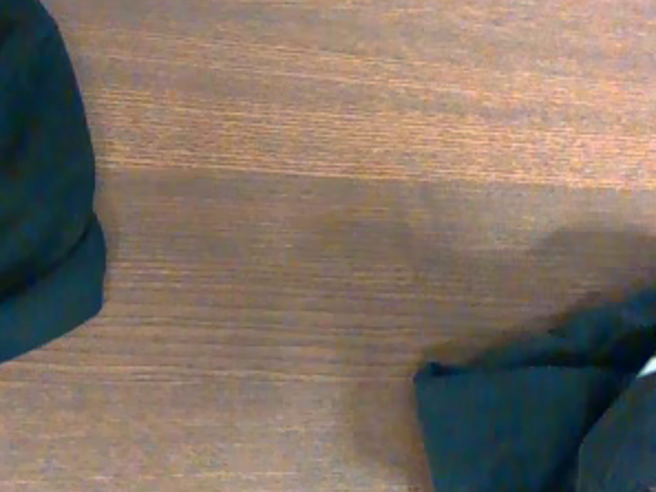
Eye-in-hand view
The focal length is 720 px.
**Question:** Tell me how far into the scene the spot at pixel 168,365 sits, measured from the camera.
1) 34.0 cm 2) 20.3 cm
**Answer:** 1

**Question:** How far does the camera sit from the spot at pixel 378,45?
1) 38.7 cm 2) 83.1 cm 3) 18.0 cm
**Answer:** 1

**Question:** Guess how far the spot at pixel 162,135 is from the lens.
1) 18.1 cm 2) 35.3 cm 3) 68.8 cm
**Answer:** 2

